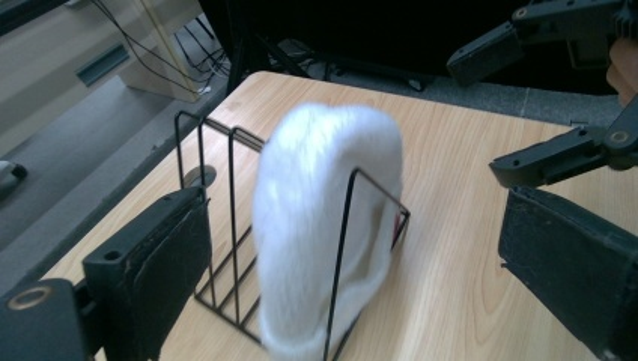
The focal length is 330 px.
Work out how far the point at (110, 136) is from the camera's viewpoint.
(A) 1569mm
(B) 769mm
A
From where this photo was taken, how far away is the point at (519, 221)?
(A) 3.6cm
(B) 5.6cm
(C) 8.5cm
C
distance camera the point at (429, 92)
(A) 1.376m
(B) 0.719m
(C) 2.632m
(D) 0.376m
A
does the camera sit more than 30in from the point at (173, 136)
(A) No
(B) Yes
B
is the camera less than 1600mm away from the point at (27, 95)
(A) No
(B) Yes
B
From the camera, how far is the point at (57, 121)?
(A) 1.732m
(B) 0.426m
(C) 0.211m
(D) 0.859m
A
